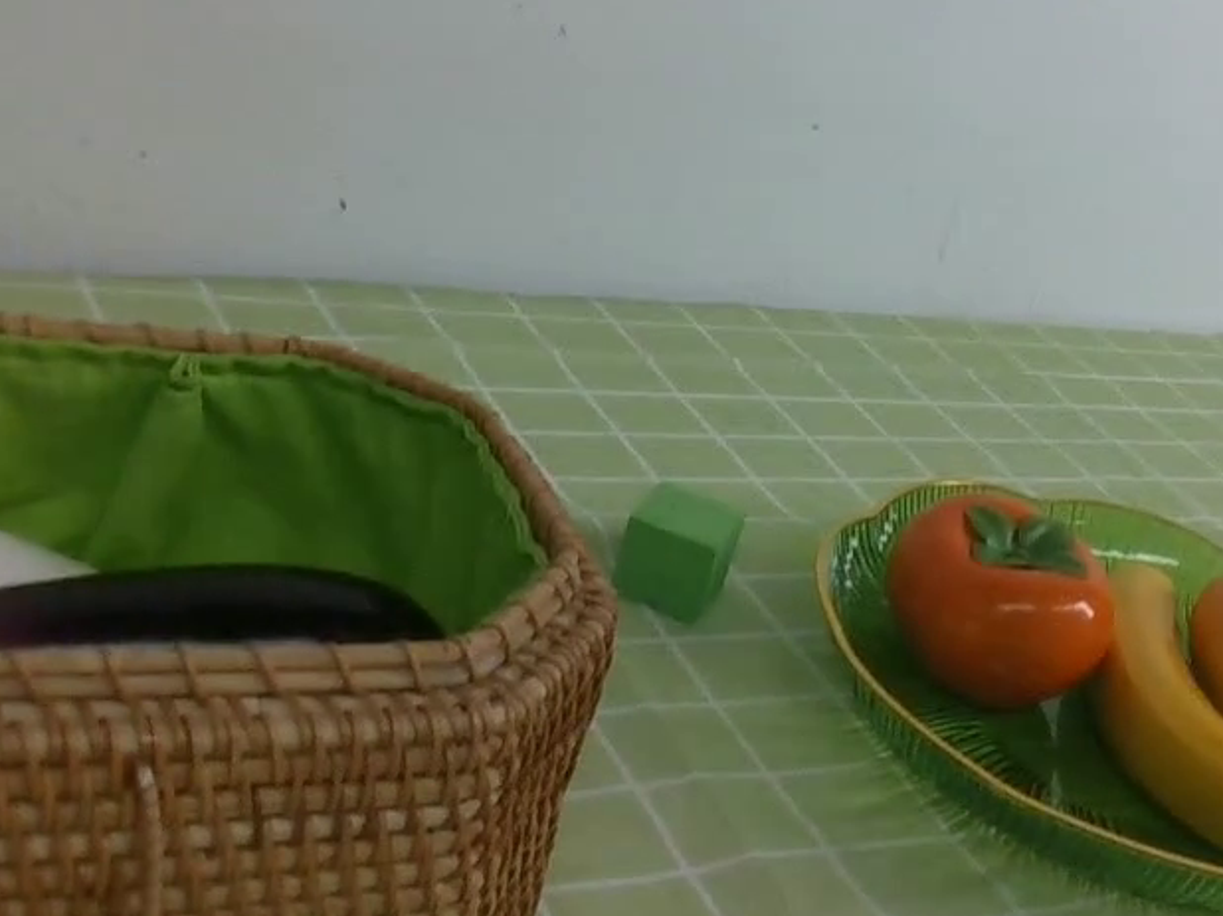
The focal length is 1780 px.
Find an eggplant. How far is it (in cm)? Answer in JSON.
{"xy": [185, 602], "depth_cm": 38.5}
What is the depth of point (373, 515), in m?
0.446
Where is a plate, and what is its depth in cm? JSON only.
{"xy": [1065, 774], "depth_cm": 58.1}
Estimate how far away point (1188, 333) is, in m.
1.083
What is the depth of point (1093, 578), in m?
0.605
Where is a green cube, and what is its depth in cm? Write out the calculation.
Location: (687, 527)
Edge pixels: (653, 609), (699, 493)
Apparent size = √((699 − 653)² + (609 − 493)²) = 125 px
Real size ≈ 4.3 cm
Depth = focal length × real size / apparent size = 1780 × 4.3 / 125 = 61.2 cm
